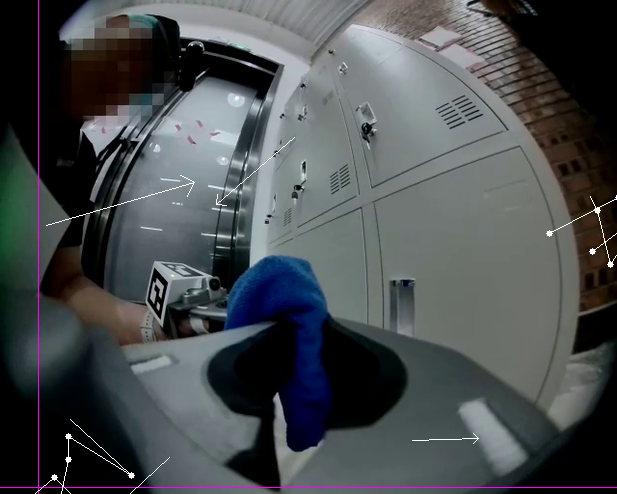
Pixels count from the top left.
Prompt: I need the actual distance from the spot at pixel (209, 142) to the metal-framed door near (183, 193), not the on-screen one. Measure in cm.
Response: 48.1 centimeters

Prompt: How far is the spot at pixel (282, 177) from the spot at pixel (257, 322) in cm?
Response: 75.4 centimeters

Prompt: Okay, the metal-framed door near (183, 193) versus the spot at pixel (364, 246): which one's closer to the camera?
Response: the spot at pixel (364, 246)

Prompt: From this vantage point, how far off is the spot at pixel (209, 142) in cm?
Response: 86.1 centimeters

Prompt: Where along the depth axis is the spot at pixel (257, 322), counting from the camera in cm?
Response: 8.3 centimeters

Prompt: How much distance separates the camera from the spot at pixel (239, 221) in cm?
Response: 75.4 centimeters

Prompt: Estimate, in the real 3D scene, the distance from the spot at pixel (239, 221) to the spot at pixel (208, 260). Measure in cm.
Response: 30.3 centimeters

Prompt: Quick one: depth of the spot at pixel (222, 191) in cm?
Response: 84.8 centimeters

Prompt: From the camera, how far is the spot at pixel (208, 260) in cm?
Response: 75.3 centimeters

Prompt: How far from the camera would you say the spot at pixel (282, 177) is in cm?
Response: 70.9 centimeters

